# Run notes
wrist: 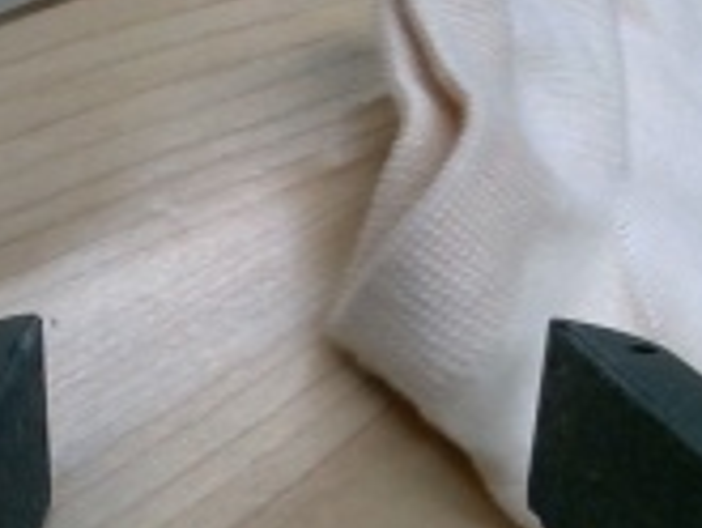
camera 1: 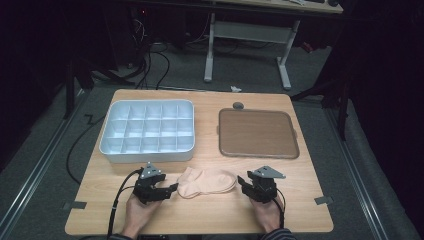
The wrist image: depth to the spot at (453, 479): 0.124 m
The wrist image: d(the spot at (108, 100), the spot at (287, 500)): 0.068 m
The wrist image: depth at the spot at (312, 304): 0.132 m
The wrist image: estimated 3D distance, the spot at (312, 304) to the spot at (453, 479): 0.031 m
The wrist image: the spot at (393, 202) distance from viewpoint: 0.115 m
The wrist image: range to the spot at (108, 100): 0.141 m
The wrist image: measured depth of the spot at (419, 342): 0.113 m
